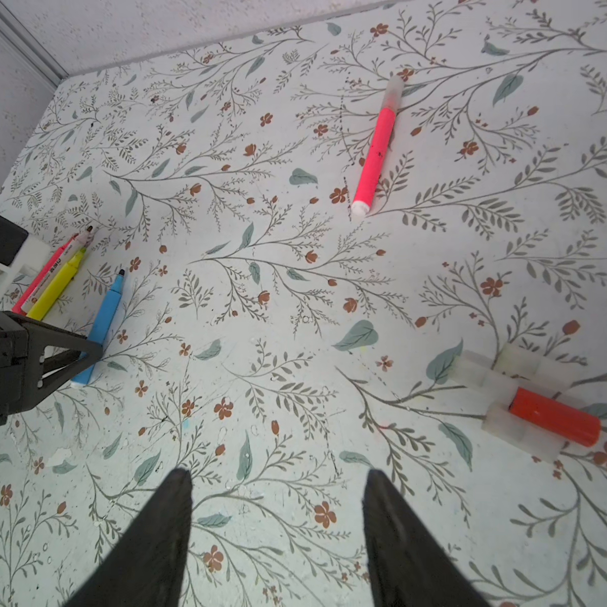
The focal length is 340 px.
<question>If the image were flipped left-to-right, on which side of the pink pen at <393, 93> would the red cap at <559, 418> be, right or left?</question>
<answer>Left</answer>
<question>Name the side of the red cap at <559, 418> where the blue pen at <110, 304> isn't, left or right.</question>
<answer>Right</answer>
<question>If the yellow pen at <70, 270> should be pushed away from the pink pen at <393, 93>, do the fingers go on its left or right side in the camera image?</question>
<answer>Right</answer>
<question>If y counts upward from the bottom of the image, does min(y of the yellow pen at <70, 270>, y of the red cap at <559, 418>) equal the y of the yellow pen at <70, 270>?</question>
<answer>No</answer>
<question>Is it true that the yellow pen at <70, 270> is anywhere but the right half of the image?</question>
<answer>Yes</answer>
